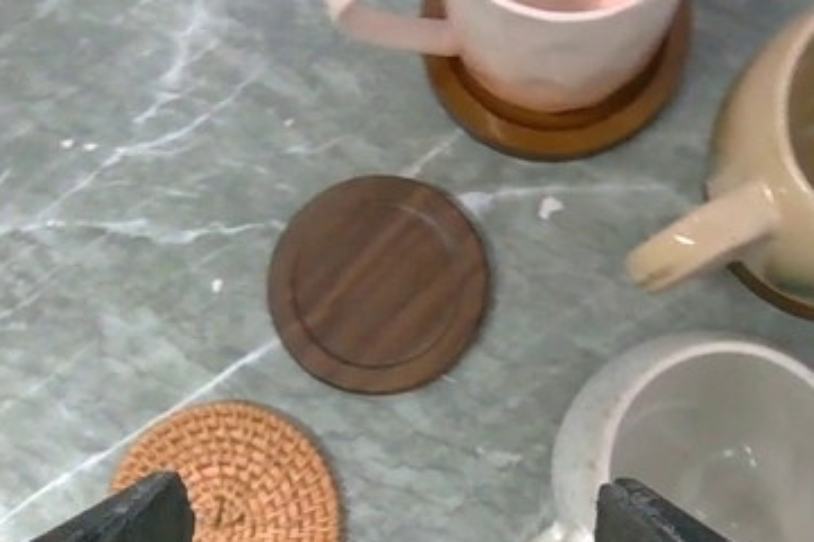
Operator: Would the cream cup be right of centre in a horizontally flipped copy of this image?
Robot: No
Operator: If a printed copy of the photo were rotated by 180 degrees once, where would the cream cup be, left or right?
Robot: Left
